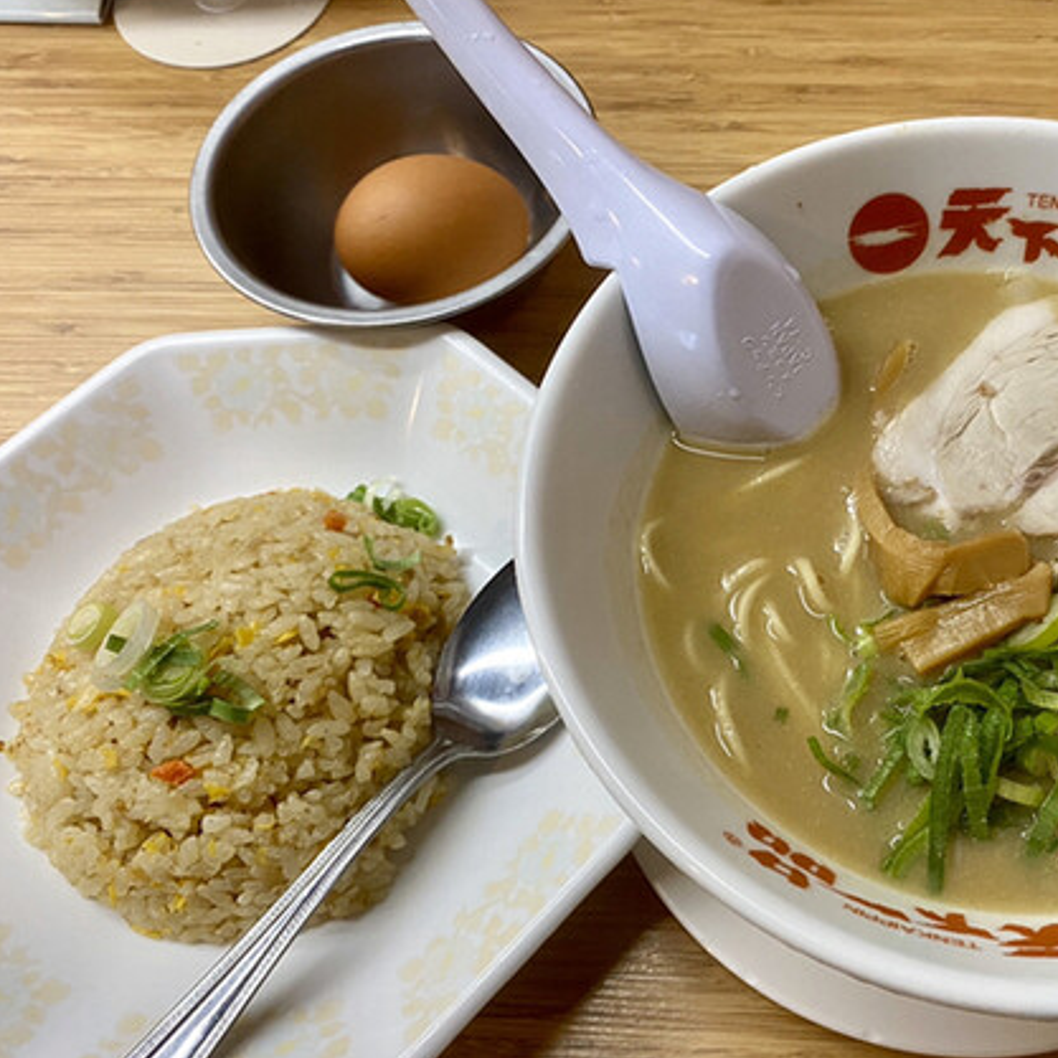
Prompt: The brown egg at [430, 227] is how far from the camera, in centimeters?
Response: 43.2 centimeters

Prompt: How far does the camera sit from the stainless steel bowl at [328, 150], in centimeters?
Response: 47.4 centimeters

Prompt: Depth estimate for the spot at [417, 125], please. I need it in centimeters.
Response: 48.2 centimeters

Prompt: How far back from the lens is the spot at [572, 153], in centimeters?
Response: 35.7 centimeters

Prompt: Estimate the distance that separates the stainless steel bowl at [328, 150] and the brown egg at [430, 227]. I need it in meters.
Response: 0.063 meters

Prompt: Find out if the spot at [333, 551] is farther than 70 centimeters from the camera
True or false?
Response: false

